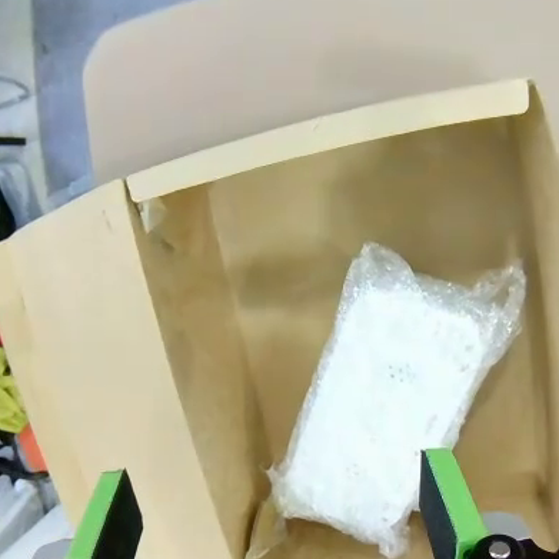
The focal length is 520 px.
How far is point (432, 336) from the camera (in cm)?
23.6
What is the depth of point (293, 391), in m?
0.325
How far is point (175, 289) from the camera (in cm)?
26.3
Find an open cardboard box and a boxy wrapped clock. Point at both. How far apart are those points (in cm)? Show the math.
Open cardboard box: pixel (125, 391), depth ≈ 27.9 cm
Boxy wrapped clock: pixel (388, 396), depth ≈ 25.0 cm
Difference in the image plane ≈ 13.9 cm
Depth difference = 27.9 − 25.0 = 2.9 cm
Straight-line distance = √(difference in the image plane² + depth difference²) = √(13.9² + 2.9²) = 14.2 cm
